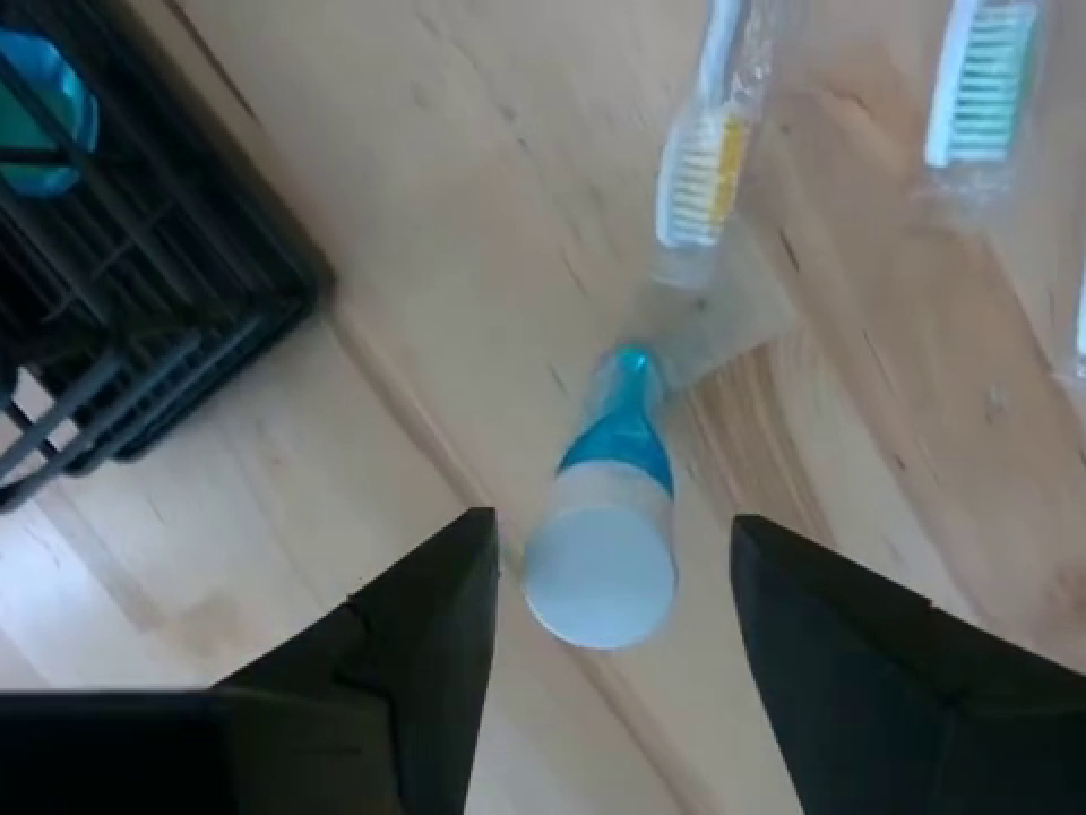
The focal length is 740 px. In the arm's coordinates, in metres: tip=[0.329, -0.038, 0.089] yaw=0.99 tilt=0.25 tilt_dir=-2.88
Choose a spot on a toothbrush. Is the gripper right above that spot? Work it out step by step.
Toothbrush: at (983, 75)
Spot straight below the gripper: (617, 542)
Offset right in the image ~ 0.067 m
Offset up in the image ~ 0.079 m
Image right, in the arm's axes = (cos(yaw), sin(yaw)) = (cos(0.99), sin(0.99)) = (0.549, 0.836)
Image up, in the arm's axes = (-sin(yaw), cos(yaw)) = (-0.836, 0.549)
Move = offset right * image right + offset up * image up = 0.067 * (0.549, 0.836) + 0.079 * (-0.836, 0.549) = (-0.029, 0.099) m
Target = tip + move = (0.329, -0.038) + (-0.029, 0.099) = (0.300, 0.061) m
Length of the move = sqrt((-0.029)**2 + 0.099**2) = 0.103 m
Lined up (within 0.02 m)? 0.103 >= 0.02, so no
